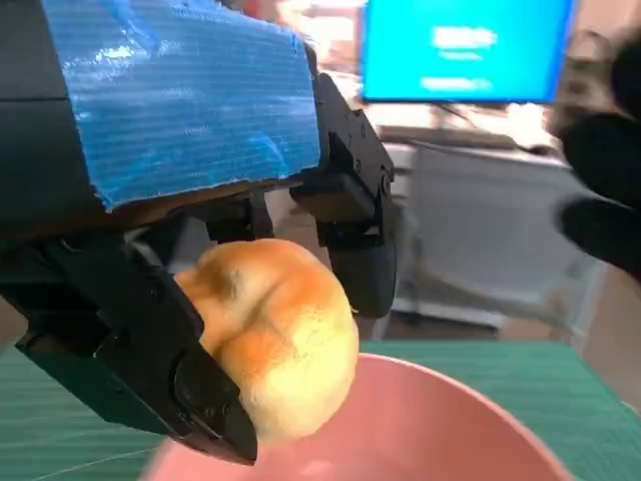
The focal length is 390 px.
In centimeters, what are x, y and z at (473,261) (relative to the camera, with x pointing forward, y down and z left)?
(99.1, 4.5, -39.0)

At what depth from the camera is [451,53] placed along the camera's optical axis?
117.5cm

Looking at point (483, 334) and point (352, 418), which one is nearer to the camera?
point (352, 418)

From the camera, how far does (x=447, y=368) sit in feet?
1.298

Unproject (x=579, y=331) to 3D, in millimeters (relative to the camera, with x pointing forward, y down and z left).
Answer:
(1019, 231, -682)

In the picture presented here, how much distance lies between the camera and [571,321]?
1003mm

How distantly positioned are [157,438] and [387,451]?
0.580 feet

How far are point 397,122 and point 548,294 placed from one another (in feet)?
2.209

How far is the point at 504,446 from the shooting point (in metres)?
0.214

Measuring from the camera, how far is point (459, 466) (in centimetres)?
23.2

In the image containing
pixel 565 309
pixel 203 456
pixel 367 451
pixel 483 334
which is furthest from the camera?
pixel 483 334

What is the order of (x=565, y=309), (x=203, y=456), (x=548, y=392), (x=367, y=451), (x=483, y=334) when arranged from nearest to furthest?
(x=203, y=456) → (x=367, y=451) → (x=548, y=392) → (x=565, y=309) → (x=483, y=334)

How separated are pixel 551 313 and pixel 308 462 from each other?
0.968 metres

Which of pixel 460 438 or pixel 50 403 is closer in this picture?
pixel 460 438

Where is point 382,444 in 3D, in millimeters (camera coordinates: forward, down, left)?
(262, 135, -42)

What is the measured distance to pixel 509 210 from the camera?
0.903 meters

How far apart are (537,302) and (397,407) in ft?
2.975

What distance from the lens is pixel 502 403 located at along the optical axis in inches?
14.00

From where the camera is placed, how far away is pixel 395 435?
25.9 centimetres

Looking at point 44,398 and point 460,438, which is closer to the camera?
point 460,438

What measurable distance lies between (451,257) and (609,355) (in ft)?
2.734

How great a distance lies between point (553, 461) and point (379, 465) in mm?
107

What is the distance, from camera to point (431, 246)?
3.308 feet
